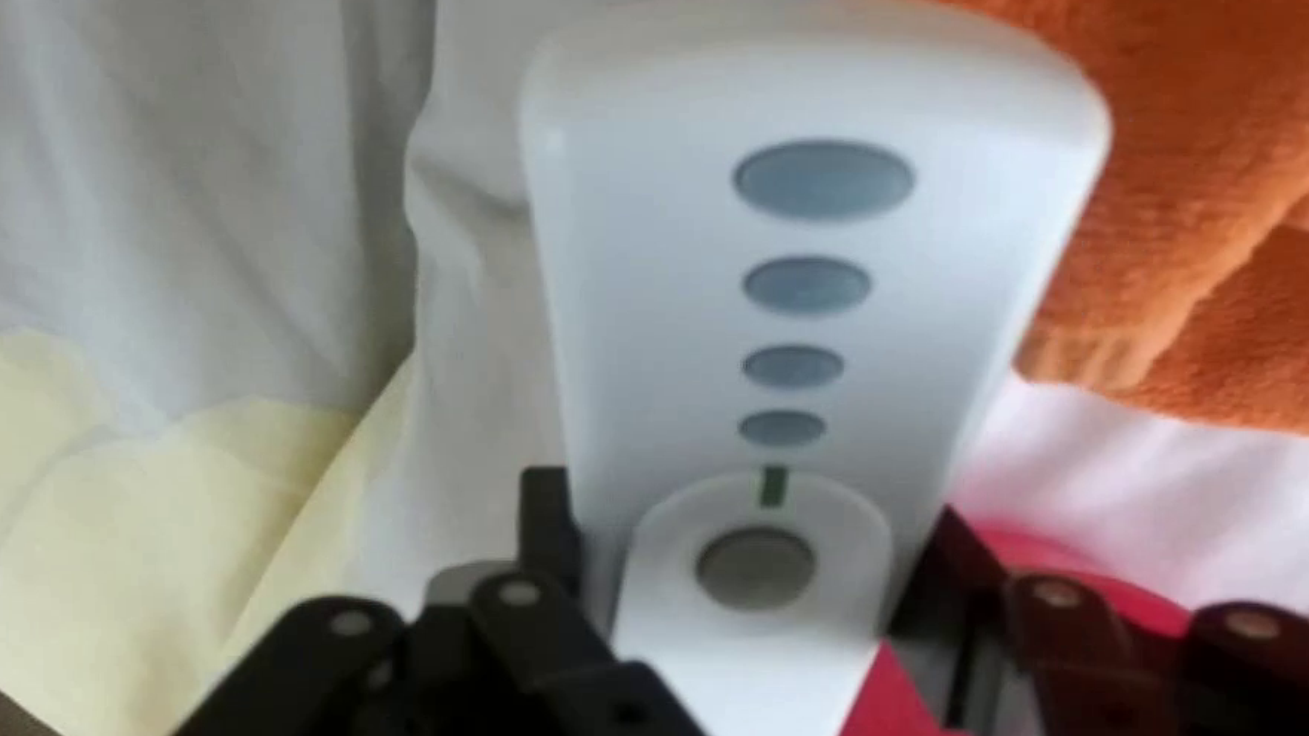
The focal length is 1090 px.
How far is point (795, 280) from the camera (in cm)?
11.0
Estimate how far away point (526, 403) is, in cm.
20.7
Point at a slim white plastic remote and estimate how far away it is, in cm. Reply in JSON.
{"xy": [811, 156], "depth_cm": 10.0}
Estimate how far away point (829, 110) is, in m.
0.097
